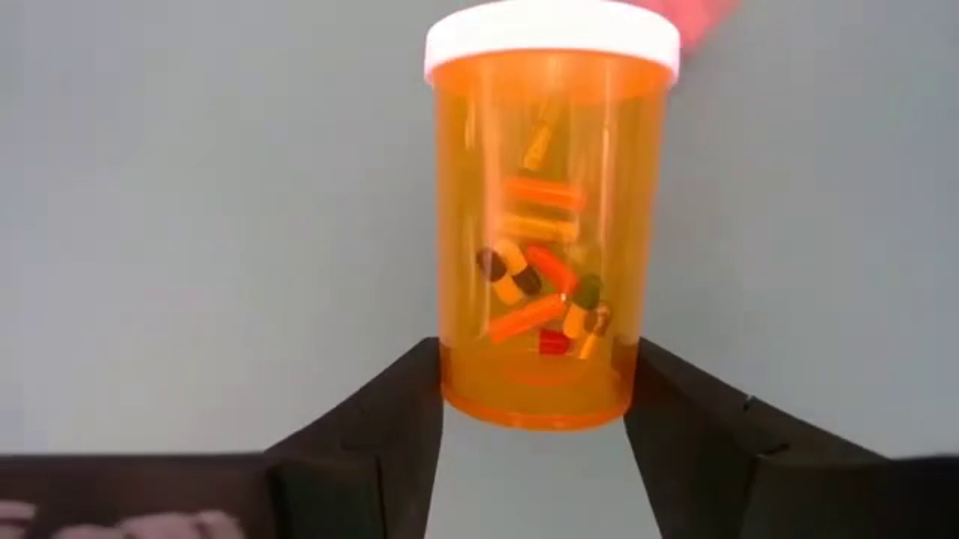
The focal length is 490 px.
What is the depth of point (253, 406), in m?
0.159
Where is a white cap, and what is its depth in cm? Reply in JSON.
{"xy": [507, 24], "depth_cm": 7.4}
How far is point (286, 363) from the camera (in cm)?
15.6
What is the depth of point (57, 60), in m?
0.156
